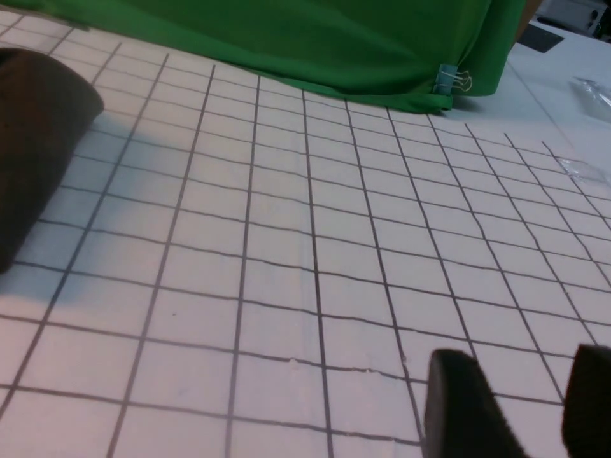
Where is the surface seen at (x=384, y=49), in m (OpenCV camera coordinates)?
(0.082, -0.186, 0.601)

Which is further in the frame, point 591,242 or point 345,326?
point 591,242

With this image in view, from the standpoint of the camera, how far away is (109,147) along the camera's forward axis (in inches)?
16.96

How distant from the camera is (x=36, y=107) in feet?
1.217

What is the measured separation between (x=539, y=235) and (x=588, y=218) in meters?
0.079

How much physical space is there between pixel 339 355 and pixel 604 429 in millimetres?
223

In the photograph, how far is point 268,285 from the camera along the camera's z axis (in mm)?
346

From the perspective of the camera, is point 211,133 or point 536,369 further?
point 211,133

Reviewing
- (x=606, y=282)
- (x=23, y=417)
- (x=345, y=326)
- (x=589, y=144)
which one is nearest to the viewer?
(x=23, y=417)

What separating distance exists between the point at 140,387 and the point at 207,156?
222mm

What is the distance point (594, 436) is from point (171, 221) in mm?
313

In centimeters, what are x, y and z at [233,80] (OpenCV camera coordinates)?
(-7.2, -14.9, 58.3)

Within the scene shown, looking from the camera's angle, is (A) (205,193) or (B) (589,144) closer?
(A) (205,193)

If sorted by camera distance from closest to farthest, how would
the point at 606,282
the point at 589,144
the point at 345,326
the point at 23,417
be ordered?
the point at 23,417
the point at 345,326
the point at 606,282
the point at 589,144

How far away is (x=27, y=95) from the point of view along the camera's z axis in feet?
1.231

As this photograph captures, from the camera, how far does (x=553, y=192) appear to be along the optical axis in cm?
54.7

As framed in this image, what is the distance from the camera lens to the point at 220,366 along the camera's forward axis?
29.1cm

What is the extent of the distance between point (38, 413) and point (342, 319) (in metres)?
0.164

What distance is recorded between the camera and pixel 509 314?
0.377 metres

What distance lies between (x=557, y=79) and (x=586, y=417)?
2.875 ft

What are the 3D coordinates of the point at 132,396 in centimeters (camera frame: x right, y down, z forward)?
(-8.0, 7.7, 26.5)

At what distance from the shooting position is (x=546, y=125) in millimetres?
697

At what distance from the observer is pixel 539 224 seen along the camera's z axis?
19.18 inches
